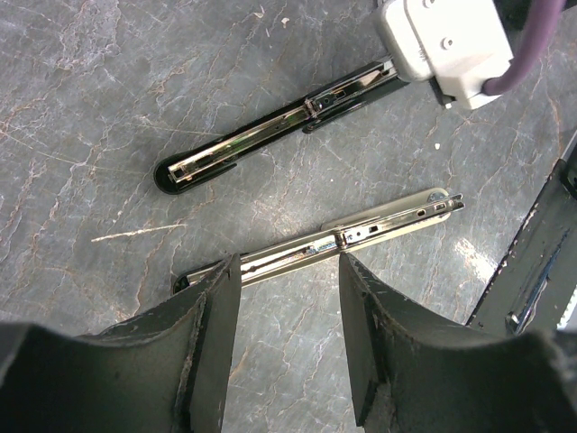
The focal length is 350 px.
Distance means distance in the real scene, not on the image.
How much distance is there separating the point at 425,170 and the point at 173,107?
10.11 inches

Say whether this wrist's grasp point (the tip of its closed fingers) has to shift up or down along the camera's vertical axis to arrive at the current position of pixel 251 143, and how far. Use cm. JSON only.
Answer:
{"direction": "up", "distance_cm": 7.9}

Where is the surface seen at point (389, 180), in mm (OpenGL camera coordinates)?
(96, 37, -359)

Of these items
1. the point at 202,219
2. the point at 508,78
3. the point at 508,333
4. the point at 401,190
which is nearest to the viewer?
the point at 508,78

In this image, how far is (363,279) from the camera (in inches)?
4.39

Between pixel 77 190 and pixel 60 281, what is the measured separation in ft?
0.221

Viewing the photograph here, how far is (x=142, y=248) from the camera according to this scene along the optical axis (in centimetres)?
27.4

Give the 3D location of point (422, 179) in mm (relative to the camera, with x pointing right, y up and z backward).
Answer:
(136, 41, -374)

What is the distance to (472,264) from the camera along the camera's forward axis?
0.390 metres

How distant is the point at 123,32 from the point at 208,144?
115 mm

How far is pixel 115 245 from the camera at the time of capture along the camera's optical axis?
26.7 centimetres

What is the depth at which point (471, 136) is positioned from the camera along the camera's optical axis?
40.3cm

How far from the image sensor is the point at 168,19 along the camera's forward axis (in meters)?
0.292

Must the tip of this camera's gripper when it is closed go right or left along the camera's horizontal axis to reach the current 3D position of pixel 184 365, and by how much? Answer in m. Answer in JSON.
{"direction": "left", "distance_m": 0.020}

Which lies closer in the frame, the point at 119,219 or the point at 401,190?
the point at 119,219

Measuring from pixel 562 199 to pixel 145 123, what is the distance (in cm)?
49.5

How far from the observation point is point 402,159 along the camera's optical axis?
14.42 inches

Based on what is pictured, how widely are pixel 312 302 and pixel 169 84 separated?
0.734 ft

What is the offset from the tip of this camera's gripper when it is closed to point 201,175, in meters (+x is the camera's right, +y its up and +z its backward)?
(-0.069, 0.052, -0.124)

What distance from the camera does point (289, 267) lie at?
290mm

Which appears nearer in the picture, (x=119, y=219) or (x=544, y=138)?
(x=119, y=219)

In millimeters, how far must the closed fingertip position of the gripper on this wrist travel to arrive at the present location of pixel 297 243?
148

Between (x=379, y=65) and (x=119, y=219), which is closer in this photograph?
(x=119, y=219)

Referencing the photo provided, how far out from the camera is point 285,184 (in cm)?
31.9

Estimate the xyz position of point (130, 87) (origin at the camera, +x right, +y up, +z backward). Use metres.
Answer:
(-0.130, 0.103, -0.278)

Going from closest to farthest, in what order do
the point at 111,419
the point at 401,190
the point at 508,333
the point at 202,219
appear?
the point at 111,419
the point at 202,219
the point at 401,190
the point at 508,333

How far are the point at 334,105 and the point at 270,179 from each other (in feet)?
0.283
